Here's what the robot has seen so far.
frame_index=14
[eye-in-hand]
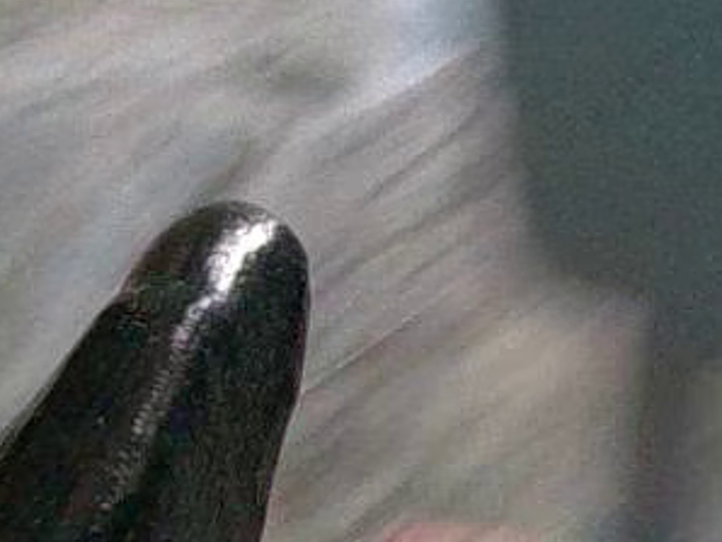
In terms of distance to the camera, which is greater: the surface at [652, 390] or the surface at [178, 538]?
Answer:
The surface at [652, 390] is more distant.
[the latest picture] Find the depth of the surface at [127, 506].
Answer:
About 66 millimeters.
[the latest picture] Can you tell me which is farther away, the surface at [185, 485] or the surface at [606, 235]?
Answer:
The surface at [606, 235] is more distant.
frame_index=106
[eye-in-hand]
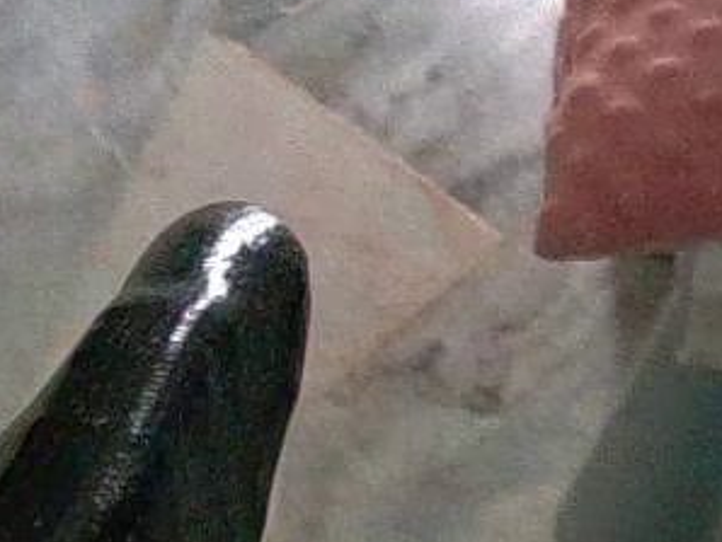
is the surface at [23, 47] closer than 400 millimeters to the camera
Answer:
no
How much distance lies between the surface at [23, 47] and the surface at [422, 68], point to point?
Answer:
roughly 363 millimeters
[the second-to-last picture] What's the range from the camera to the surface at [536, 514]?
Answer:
That's 881 millimeters.
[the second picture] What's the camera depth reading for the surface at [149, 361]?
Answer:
73 millimeters or so.
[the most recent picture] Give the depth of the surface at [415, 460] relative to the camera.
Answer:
I'd say 650 millimeters.
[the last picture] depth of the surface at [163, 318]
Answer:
About 78 millimeters from the camera.
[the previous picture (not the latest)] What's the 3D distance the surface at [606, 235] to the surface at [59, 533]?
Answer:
About 378 millimeters apart.
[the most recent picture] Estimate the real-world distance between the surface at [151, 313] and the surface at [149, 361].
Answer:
Straight line: 7 millimeters.
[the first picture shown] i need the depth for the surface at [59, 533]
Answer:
I'd say 63 millimeters.
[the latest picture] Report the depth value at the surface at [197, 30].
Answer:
923 millimeters or so.
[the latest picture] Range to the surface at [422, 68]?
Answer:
It's about 871 millimeters away.
